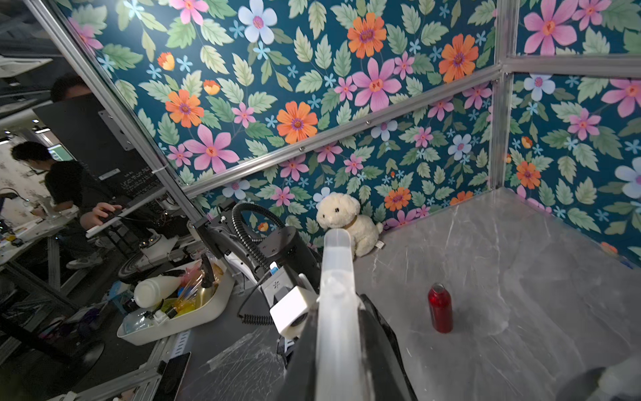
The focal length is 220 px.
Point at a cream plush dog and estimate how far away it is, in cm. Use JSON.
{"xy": [339, 208], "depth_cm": 72.7}
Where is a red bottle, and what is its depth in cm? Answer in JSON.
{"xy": [439, 298], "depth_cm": 47.7}
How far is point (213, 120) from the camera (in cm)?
61.0
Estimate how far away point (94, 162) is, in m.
0.652
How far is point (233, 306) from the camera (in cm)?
78.3
